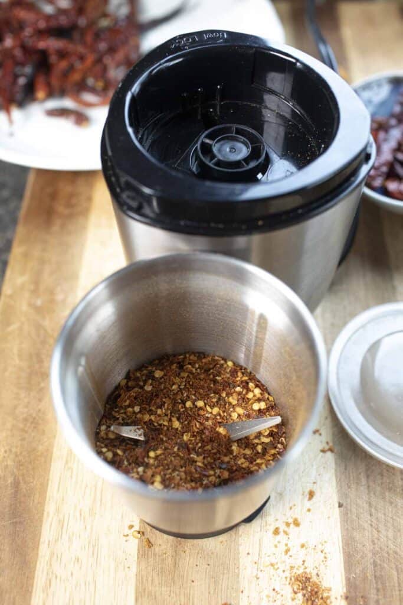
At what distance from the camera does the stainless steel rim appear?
~293 millimetres
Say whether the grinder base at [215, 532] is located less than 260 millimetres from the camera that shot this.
no
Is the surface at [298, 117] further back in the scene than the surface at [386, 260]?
no
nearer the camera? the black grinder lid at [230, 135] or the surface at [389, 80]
the black grinder lid at [230, 135]
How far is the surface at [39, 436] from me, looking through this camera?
~387 millimetres
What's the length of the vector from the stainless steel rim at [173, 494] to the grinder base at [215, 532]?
~68 millimetres
